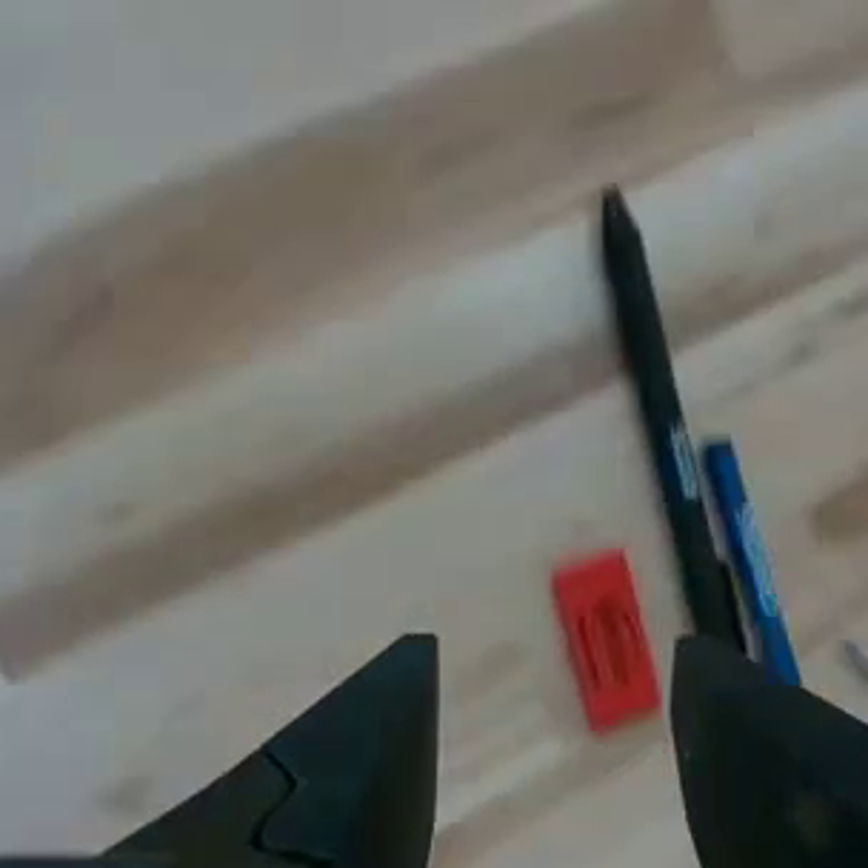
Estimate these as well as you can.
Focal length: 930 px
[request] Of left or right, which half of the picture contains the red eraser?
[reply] Right
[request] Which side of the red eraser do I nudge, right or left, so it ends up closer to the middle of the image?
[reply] Right
